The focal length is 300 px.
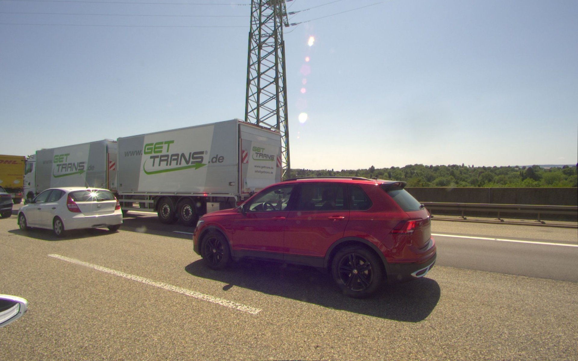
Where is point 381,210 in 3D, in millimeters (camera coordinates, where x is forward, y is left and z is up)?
(3982, -1244, -315)

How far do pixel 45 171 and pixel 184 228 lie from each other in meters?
13.2

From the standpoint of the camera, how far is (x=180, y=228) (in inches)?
423

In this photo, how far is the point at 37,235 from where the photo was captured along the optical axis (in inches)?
358

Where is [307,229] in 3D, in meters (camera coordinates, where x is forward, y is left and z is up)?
(4.35, -0.27, -0.62)

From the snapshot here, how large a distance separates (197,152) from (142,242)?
397 cm

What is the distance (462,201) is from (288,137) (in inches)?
1577

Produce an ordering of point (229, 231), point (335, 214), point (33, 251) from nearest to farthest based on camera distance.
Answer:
point (335, 214) < point (229, 231) < point (33, 251)

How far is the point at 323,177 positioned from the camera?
4.57m

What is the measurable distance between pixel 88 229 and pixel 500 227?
15137 mm

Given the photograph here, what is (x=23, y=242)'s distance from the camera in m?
7.99

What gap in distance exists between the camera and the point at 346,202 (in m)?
4.12

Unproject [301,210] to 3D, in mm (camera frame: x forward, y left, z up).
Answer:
(4578, -189, -369)

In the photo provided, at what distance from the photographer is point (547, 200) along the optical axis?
1240 centimetres

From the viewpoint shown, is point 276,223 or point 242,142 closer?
point 276,223

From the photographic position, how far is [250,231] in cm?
489

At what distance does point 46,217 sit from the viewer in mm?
9349

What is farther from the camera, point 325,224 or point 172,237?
point 172,237

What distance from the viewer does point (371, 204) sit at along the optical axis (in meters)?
4.02

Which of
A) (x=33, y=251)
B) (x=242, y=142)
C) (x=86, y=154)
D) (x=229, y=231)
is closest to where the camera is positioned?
(x=229, y=231)

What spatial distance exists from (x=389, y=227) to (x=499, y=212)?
1159cm

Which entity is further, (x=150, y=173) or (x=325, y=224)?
(x=150, y=173)

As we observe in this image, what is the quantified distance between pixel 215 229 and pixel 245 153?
4.63 metres
